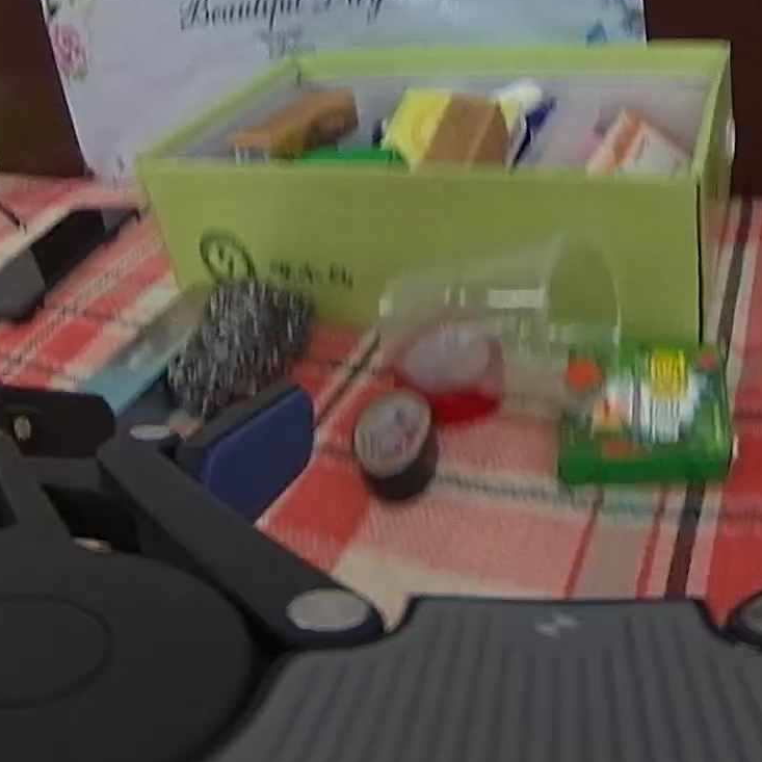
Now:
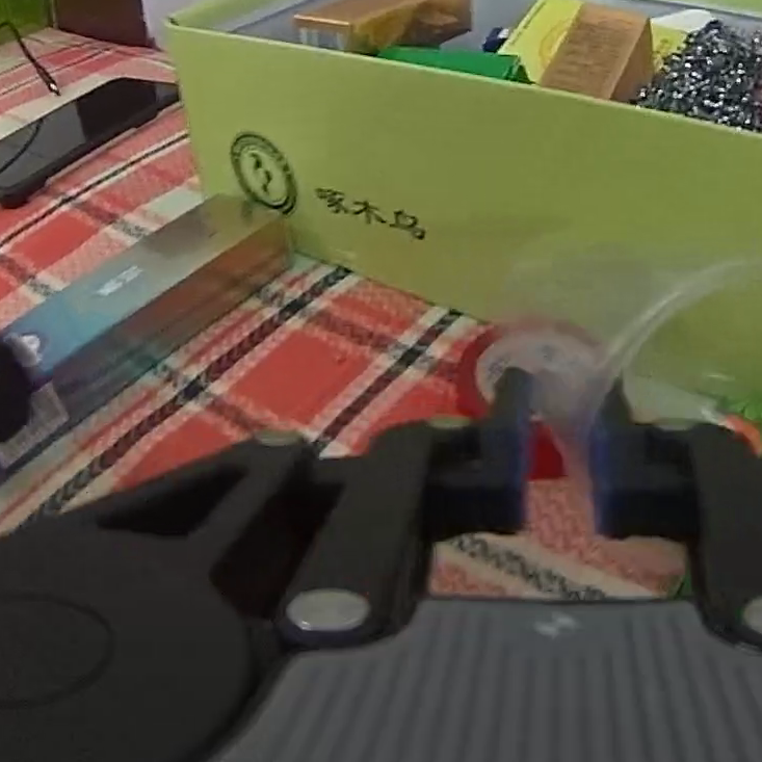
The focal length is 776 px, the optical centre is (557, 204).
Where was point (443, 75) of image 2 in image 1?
[348, 167]
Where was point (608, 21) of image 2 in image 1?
[454, 108]
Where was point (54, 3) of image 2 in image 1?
out of view
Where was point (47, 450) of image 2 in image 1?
hidden
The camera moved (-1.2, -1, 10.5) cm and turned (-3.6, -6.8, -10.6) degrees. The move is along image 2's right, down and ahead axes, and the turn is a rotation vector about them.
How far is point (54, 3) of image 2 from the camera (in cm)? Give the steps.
Same point in image 1: out of view, so can't triangulate
Depth by eye: about 57.5 cm
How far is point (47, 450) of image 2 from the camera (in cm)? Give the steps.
Same point in image 1: hidden, so can't triangulate
Depth by eye: about 18.8 cm
